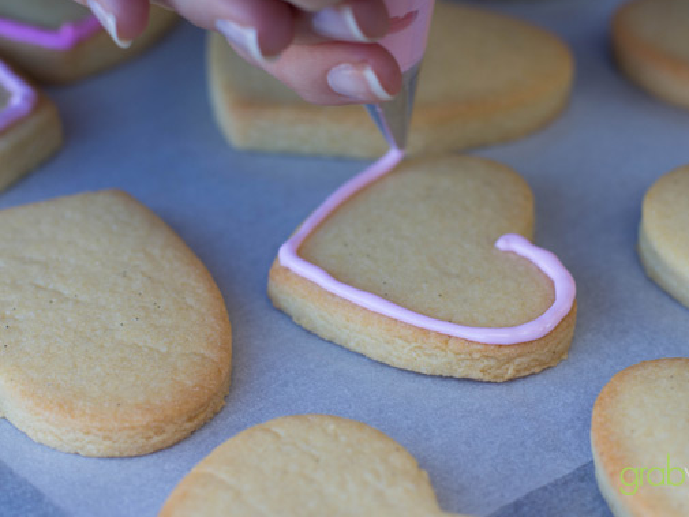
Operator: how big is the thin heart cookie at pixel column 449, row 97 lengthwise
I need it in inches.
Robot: 2.8
